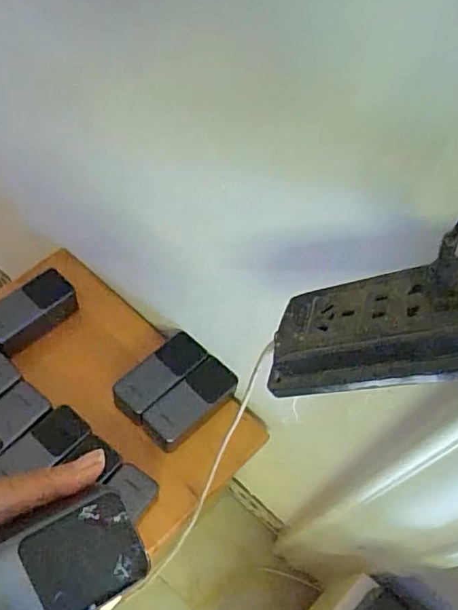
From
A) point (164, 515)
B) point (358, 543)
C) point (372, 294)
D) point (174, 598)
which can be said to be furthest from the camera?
point (174, 598)

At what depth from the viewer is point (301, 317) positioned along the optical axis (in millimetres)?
354

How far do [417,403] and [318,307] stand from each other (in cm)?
18.5

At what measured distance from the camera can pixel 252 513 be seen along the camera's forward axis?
105.3cm

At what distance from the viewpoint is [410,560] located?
0.643m

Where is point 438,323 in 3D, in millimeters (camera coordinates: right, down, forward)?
(112, 12, 295)

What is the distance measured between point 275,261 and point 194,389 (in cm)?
25.0

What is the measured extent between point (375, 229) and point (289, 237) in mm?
100

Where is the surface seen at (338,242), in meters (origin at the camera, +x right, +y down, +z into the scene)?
(0.088, -0.046, 0.453)

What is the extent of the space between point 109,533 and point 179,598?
2.865 ft

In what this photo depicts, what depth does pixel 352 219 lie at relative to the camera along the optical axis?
0.437 metres

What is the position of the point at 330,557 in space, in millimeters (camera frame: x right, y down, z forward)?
(168, 415, 829)

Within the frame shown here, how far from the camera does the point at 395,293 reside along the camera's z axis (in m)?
0.326

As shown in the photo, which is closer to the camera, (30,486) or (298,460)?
(30,486)

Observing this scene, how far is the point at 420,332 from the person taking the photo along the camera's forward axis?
0.298 meters

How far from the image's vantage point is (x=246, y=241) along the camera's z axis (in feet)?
1.818

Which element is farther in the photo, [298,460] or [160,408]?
[298,460]

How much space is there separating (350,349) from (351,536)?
1.687 ft

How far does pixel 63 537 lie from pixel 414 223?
30.4cm

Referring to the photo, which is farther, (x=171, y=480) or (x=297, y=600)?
(x=297, y=600)

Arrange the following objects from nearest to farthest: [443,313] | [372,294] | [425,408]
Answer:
1. [443,313]
2. [372,294]
3. [425,408]

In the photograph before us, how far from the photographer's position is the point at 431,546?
0.584m

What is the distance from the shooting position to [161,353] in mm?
732
